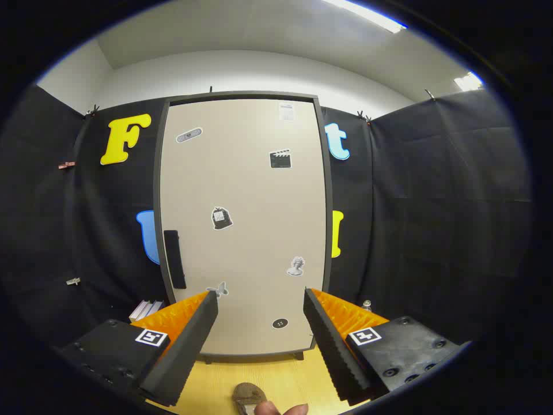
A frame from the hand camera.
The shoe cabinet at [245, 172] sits 366mm from the camera.
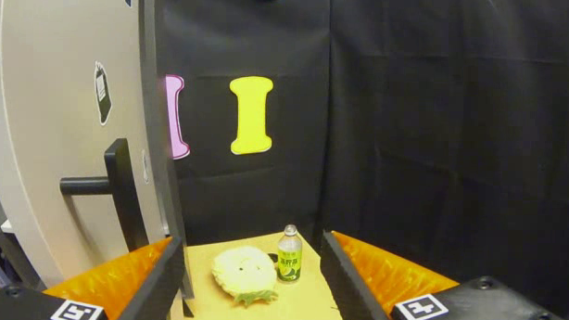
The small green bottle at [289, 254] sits 689mm from the camera.
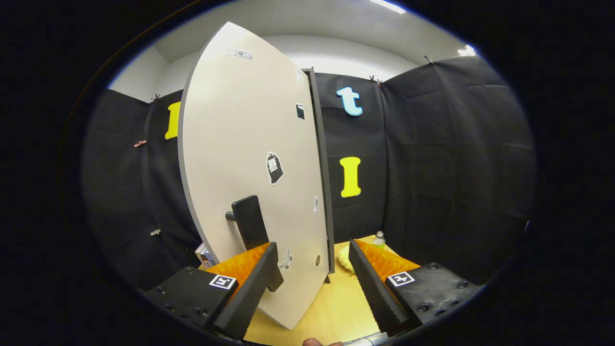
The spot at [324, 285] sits 531mm from the camera.
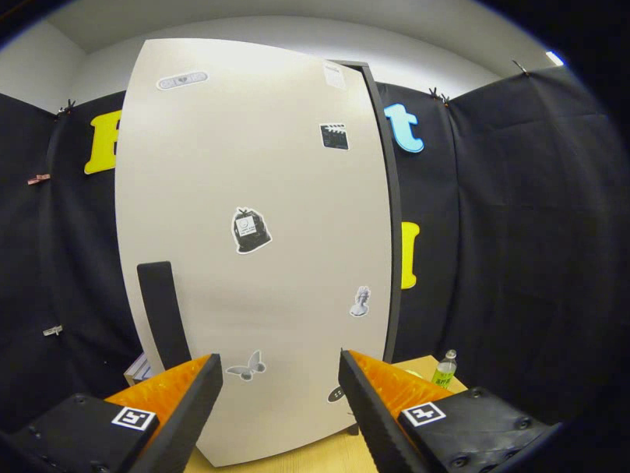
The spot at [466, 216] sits 966mm from the camera.
